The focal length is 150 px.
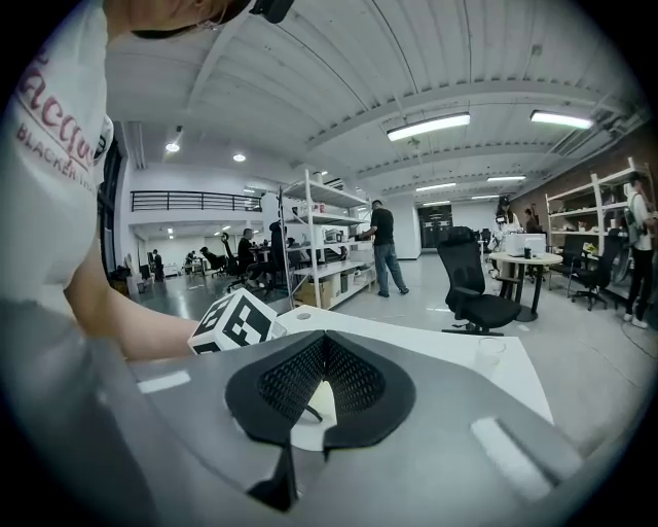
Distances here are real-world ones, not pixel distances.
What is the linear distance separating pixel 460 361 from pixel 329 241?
6.705 feet

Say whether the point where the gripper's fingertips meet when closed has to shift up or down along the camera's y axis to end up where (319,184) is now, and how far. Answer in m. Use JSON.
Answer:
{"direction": "up", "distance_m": 1.033}

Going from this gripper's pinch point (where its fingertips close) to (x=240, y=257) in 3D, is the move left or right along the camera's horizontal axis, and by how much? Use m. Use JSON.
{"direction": "left", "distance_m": 1.697}

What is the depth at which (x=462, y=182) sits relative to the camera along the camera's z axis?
11.516 feet

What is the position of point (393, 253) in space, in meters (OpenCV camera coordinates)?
(1.059, -0.120, 2.497)

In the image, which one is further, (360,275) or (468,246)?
(360,275)

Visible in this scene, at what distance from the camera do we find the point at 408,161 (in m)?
2.873

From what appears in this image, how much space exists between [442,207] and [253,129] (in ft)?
19.300

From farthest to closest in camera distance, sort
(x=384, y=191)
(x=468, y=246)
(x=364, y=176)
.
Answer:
(x=384, y=191) → (x=364, y=176) → (x=468, y=246)

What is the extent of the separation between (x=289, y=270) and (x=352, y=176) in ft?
9.357

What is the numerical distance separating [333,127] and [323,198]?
1.119m

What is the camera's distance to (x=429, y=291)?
8.065ft

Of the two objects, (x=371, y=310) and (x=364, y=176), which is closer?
(x=371, y=310)

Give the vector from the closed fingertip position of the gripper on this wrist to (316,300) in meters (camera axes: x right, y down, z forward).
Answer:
(-0.161, 0.415, 1.709)

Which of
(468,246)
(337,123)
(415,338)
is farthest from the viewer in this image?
(337,123)

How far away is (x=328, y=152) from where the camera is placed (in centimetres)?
262.2

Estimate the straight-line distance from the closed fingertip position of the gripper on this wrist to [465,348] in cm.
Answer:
39.5

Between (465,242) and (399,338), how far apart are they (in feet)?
4.586

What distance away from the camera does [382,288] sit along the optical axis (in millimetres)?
2509

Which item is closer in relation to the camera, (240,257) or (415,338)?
(415,338)

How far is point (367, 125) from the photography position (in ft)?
5.412

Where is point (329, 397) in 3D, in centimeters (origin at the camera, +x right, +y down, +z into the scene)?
(-0.1, 22.3, 20.4)

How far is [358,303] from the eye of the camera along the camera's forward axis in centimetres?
242.2

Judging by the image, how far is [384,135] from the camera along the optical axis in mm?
2121

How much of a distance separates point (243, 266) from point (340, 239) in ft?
6.173

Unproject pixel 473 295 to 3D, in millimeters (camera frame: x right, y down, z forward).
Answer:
(931, 228, 785)

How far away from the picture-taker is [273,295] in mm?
2509
